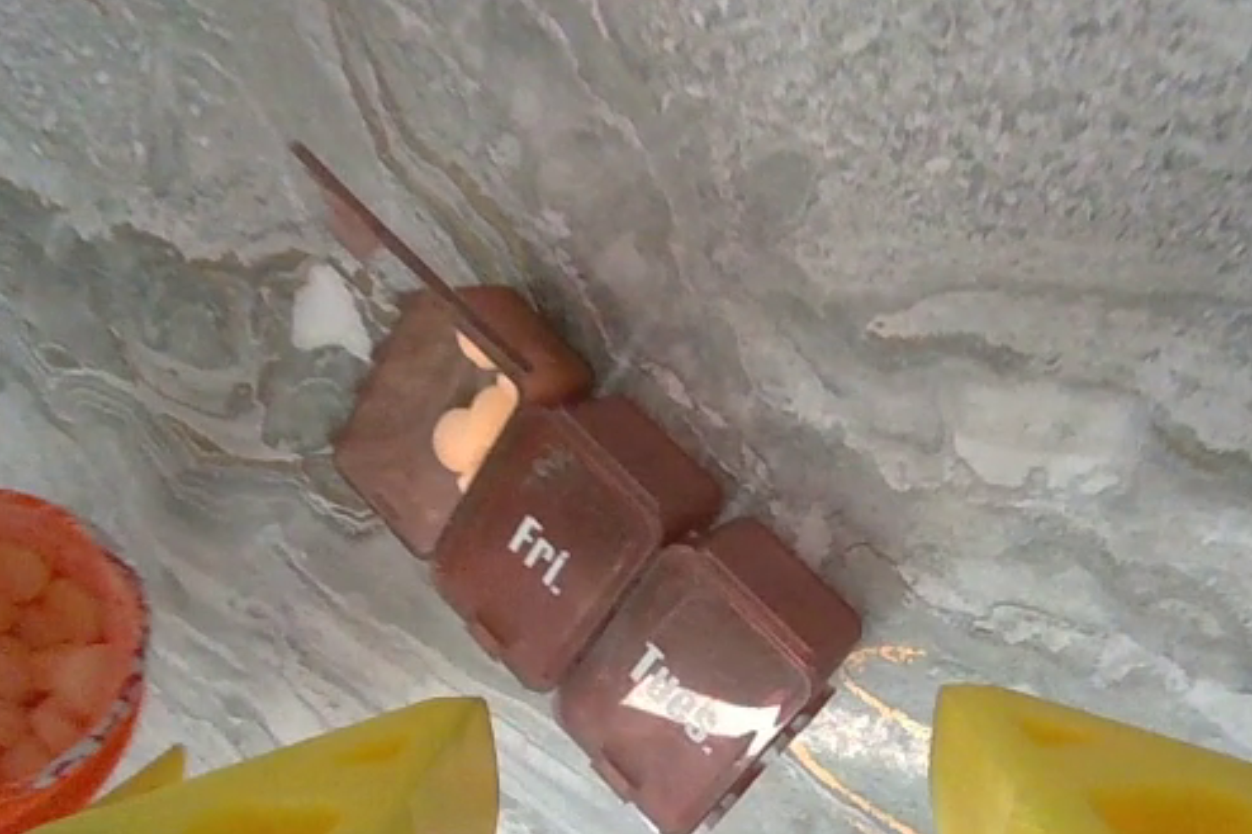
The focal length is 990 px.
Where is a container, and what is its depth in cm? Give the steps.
Pixel: (708, 667)
Endpoints: (607, 776), (802, 563)
Size in the image = sqrt((802 - 607)**2 + (776 - 563)**2) = 289 px
Physical size ~ 4.2 cm
Depth = focal length * physical size / size in the image = 990 * 4.2 / 289 = 14.4 cm
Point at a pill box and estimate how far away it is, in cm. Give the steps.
Pixel: (579, 495)
Endpoints: (465, 621), (653, 424)
Size in the image = sqrt((653 - 465)**2 + (621 - 424)**2) = 272 px
Physical size ~ 4.2 cm
Depth = focal length * physical size / size in the image = 990 * 4.2 / 272 = 15.3 cm
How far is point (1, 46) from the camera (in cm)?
23.1
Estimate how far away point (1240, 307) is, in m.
0.118
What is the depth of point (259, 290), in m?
0.200
